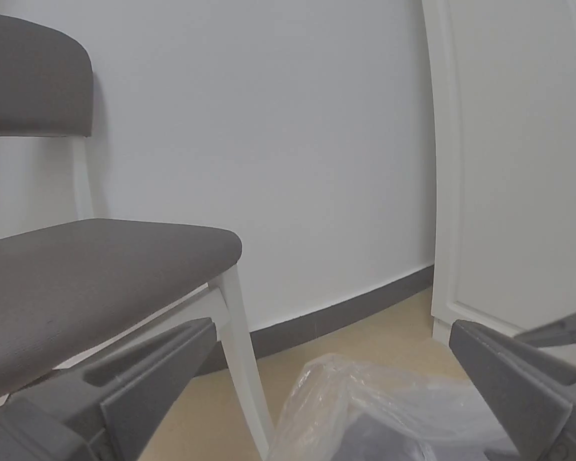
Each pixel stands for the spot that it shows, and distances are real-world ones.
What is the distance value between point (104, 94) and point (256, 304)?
580 mm

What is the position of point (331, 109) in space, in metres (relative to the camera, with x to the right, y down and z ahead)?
(0.107, -0.311, 0.611)

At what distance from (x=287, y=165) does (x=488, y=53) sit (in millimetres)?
500

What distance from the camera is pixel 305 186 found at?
63.3cm

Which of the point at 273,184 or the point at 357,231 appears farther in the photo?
the point at 357,231

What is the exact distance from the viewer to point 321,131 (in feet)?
2.02

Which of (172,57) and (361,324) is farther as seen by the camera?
(361,324)

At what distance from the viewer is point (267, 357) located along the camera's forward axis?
685 millimetres

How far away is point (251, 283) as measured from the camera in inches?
25.08

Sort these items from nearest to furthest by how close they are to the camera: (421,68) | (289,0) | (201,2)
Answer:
(201,2) → (289,0) → (421,68)

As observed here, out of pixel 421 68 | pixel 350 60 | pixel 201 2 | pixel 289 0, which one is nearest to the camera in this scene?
pixel 201 2

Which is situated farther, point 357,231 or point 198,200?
point 357,231

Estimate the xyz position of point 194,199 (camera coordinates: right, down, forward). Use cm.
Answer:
(-20.3, -6.3, 54.8)

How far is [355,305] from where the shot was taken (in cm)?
76.8

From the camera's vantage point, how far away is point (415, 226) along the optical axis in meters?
0.81

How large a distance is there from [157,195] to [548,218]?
744mm

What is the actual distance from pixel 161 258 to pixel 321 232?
0.51 m

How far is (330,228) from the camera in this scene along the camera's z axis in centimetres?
68.7

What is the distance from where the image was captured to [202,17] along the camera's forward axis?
0.45 m

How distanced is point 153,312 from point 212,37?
0.56m

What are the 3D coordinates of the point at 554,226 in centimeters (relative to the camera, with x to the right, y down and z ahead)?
(44.2, 1.0, 29.6)

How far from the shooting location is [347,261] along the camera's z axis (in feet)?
2.39

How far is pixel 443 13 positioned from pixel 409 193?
53.1cm
